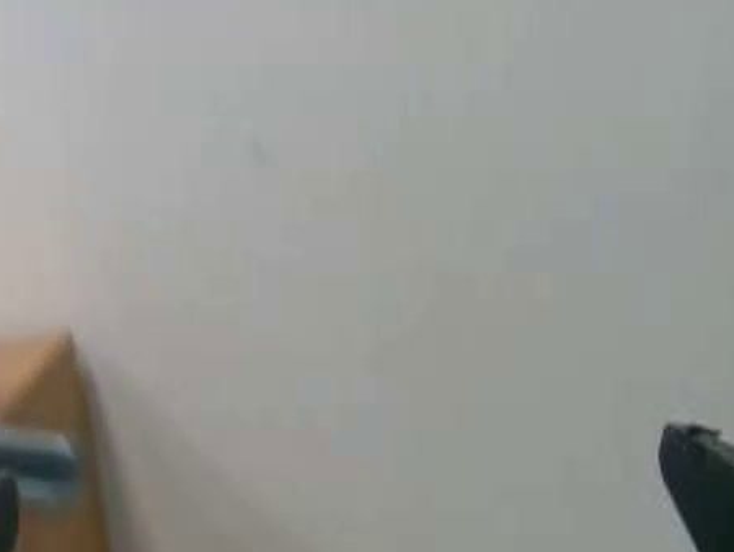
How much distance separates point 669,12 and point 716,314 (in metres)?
0.193

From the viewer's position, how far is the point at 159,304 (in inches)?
26.87

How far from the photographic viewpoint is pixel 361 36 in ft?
2.171

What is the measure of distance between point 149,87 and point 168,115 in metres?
0.023

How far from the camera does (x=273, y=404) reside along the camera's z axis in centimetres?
70.0

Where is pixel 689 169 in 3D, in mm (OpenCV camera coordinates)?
(261, -63, 689)

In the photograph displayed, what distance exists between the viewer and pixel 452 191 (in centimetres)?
68.2

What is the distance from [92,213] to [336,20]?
0.239 metres

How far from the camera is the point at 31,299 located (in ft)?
2.220

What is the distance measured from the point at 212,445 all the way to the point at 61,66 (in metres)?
0.276

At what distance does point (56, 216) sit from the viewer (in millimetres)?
668

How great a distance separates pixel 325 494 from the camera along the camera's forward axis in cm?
71.5

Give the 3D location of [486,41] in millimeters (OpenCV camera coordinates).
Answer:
(93, -139, 667)

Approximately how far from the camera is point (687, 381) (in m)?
0.714

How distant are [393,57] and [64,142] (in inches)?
11.04

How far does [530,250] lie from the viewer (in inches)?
27.26

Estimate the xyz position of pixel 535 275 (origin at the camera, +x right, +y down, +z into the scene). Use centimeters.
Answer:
(14.1, 0.1, 69.5)

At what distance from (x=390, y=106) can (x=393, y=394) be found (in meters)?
0.185
